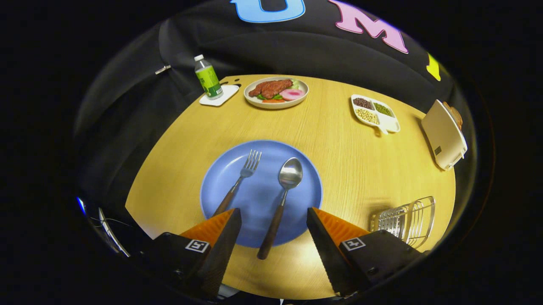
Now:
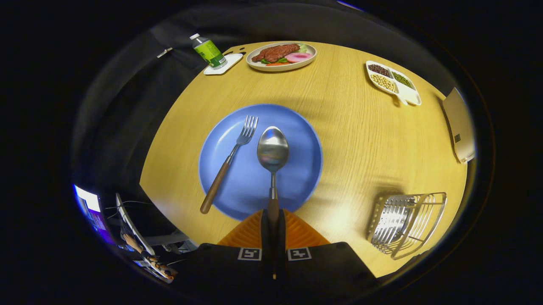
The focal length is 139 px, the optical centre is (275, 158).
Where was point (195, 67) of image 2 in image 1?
[188, 93]
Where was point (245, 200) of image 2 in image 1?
[251, 229]
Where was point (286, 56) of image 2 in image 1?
[281, 93]
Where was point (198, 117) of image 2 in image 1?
[195, 147]
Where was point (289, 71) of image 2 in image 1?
[283, 109]
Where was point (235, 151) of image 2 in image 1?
[239, 182]
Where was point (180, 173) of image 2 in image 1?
[176, 202]
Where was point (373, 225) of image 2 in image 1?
hidden
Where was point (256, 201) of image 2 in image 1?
[263, 230]
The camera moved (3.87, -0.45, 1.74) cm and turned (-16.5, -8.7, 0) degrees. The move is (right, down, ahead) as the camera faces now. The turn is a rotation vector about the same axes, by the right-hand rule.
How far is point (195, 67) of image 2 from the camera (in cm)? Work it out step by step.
In image 1: (188, 93)
Lens distortion: too large to triangulate
Estimated depth ≈ 58.6 cm
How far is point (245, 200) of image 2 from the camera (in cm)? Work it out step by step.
In image 1: (251, 229)
Lens distortion: too large to triangulate
Estimated depth ≈ 19.6 cm
